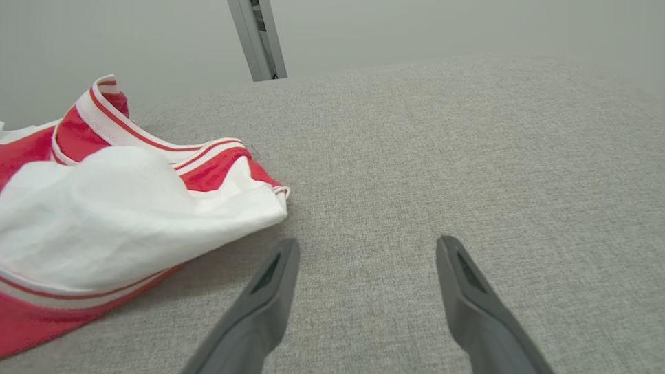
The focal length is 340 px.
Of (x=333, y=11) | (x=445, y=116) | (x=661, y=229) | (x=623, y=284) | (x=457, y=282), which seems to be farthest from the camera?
(x=333, y=11)

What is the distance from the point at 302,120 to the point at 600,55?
0.724m

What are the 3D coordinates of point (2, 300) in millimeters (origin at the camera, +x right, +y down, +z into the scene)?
(-144, 50, 151)

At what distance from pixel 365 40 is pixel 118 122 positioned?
0.511 m

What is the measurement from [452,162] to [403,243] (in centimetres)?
7.6

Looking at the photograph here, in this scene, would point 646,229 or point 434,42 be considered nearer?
point 646,229

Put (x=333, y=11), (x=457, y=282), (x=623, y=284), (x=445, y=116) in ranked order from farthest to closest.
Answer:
(x=333, y=11)
(x=445, y=116)
(x=623, y=284)
(x=457, y=282)

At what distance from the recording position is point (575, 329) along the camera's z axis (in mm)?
125

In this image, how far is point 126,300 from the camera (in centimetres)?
16.2

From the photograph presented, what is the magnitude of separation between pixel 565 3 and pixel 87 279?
810mm

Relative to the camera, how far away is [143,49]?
0.649 m

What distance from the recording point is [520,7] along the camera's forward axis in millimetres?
622

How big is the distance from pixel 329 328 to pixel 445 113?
0.197 m

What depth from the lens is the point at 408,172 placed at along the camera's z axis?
212mm

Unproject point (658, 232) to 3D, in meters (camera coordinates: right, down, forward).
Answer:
(0.168, 0.022, 0.156)

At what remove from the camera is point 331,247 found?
0.171 m

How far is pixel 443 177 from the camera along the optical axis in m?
0.205

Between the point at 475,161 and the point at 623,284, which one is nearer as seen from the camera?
the point at 623,284

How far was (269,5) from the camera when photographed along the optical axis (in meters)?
0.625

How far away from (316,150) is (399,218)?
0.088m

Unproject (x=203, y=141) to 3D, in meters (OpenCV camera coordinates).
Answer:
(-0.098, -0.035, 0.274)

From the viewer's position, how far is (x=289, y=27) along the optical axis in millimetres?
647

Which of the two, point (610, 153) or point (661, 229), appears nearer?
point (661, 229)
